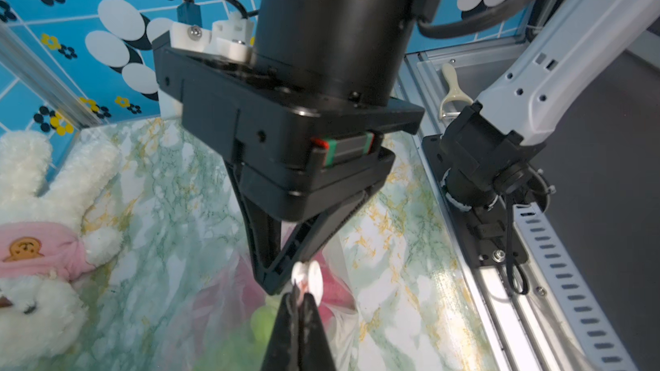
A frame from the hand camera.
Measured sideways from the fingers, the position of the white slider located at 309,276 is 7 millimetres right.
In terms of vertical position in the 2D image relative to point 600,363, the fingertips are further up.
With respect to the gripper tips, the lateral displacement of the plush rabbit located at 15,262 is 354 millimetres left.
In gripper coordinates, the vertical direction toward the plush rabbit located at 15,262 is down.
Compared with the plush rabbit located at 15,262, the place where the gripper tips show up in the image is lower.
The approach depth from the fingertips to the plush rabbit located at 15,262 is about 191 millimetres.
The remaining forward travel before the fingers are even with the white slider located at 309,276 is 21 millimetres.
